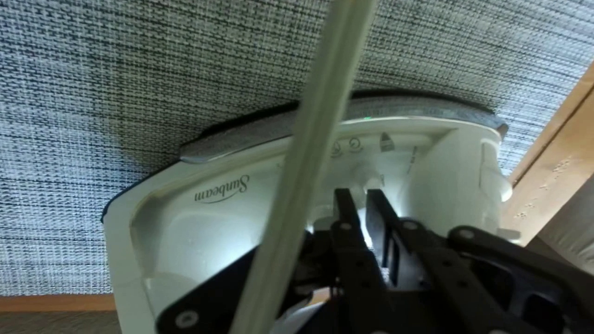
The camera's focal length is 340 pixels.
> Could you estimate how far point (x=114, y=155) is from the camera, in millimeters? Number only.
200
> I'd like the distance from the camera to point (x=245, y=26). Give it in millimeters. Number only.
172
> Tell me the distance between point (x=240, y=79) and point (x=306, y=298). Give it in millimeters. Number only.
121
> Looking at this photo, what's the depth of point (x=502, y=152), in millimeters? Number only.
254
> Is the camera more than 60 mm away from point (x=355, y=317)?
yes
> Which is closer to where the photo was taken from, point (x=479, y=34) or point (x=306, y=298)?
point (x=306, y=298)
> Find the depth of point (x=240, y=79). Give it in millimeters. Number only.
187
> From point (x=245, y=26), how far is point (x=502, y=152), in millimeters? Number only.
205
